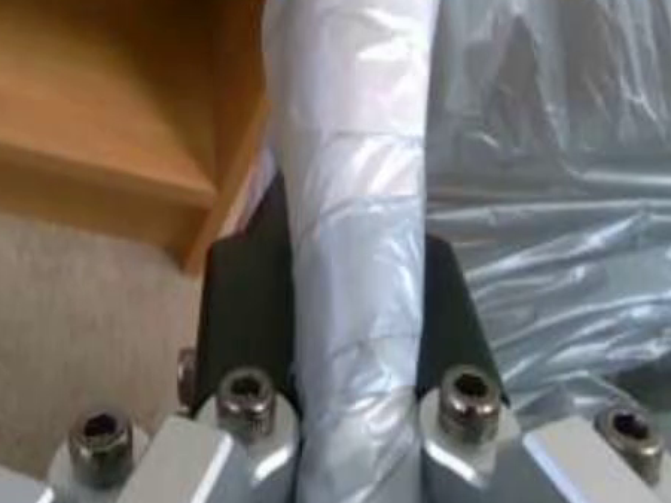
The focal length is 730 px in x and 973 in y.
Is it more than 8 inches from the camera to the spot at pixel [214, 173]?
1. No 2. Yes
Answer:
2
Please give distance of the spot at pixel [155, 63] from the spot at pixel [214, 173].
1. 4.4 inches 2. 2.9 inches
Answer:
2
camera to the spot at pixel [8, 151] distance pls
1. 10.0 inches 2. 15.3 inches
Answer:
2
How far away from the viewer does the spot at pixel [159, 176] sit?
1. 16.9 inches 2. 4.1 inches 3. 8.4 inches
Answer:
1
What's the depth to the spot at pixel [170, 499]?
1. 0.6 inches 2. 3.1 inches 3. 1.8 inches 4. 1.0 inches
Answer:
2
What's the z-distance of the spot at pixel [155, 63] from the camera?
1. 11.8 inches 2. 7.6 inches 3. 18.5 inches
Answer:
3
From the camera, how far is the spot at pixel [52, 310]?
1. 17.0 inches 2. 11.0 inches
Answer:
1
